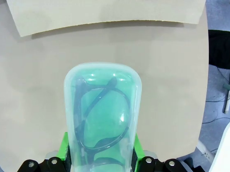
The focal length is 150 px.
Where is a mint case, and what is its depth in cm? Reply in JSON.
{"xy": [101, 124], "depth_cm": 11.8}
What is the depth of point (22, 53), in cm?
24.4
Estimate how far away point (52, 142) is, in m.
0.321
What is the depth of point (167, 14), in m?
0.220
